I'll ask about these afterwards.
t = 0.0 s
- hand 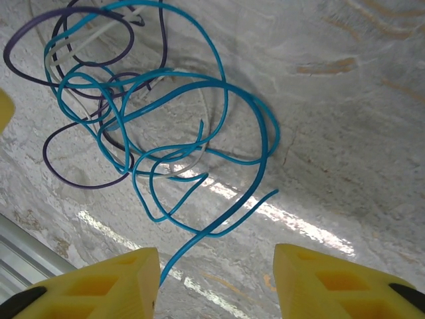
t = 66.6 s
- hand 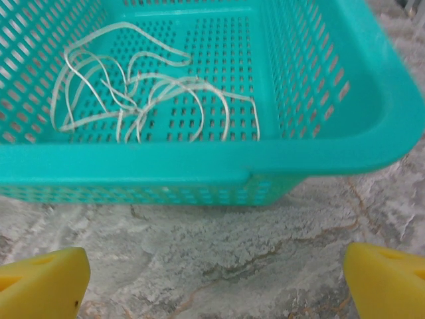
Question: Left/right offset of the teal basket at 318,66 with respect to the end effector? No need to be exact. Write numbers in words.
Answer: right six centimetres

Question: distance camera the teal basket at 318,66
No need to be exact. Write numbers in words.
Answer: fifteen centimetres

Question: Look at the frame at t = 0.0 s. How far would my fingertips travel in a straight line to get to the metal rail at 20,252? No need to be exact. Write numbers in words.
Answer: twenty-four centimetres

